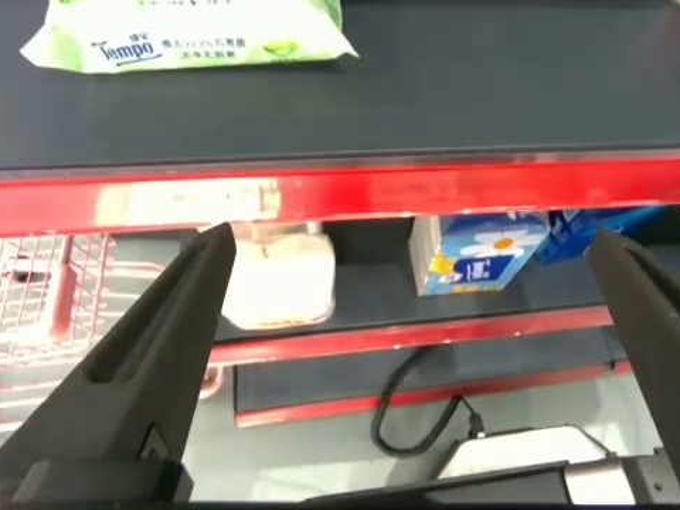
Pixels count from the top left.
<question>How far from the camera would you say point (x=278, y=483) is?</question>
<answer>107.1 centimeters or so.</answer>
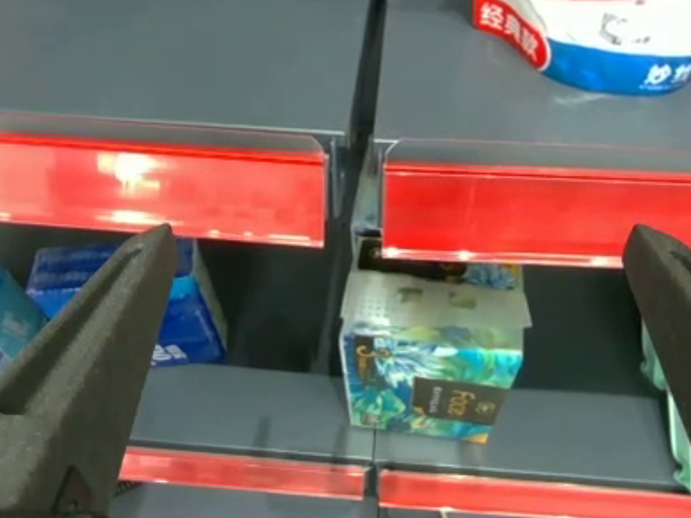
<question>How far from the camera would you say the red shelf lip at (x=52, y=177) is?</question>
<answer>24.9 centimeters or so.</answer>
